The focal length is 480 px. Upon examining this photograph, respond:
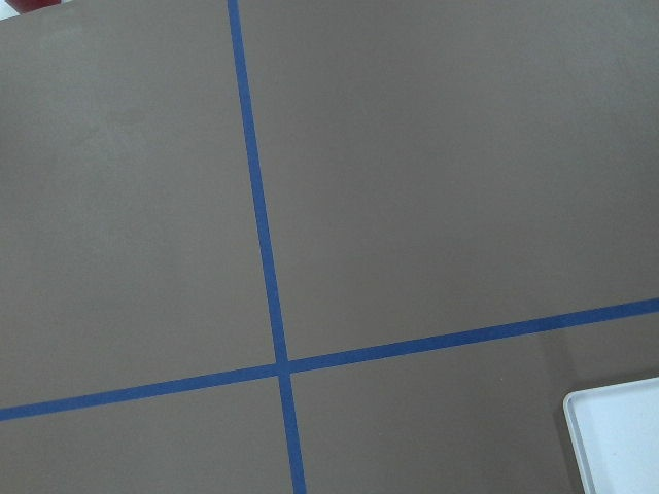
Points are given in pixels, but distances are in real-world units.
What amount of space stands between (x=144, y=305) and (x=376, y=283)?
7.94 inches

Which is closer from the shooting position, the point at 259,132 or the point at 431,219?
the point at 431,219

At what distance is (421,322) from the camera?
0.38 meters

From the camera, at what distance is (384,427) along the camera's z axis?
372 millimetres

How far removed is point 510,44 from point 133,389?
43.9cm

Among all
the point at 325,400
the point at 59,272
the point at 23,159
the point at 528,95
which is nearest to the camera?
the point at 325,400

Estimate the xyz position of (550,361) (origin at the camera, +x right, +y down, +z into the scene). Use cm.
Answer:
(16.8, 8.5, 36.5)

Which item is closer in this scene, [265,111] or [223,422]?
[223,422]

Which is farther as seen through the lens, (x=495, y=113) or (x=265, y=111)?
(x=265, y=111)

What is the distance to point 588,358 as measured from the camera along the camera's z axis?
36.1 centimetres

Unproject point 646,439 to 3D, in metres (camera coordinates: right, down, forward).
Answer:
(0.229, 0.138, 0.345)

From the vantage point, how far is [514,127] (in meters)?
0.40

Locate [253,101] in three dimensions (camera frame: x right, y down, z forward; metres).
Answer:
(-0.070, -0.136, 0.440)

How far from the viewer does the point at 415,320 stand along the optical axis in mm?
384

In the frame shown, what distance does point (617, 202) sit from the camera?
38.0 centimetres

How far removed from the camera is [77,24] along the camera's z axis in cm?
48.4

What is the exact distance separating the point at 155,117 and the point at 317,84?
155 millimetres

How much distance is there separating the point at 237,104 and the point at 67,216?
0.619ft

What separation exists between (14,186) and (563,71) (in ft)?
1.68

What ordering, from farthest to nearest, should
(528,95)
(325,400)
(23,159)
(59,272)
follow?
1. (23,159)
2. (59,272)
3. (528,95)
4. (325,400)

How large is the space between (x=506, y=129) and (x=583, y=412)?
0.23m

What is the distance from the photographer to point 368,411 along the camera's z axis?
376 mm

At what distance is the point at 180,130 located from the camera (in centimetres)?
44.5
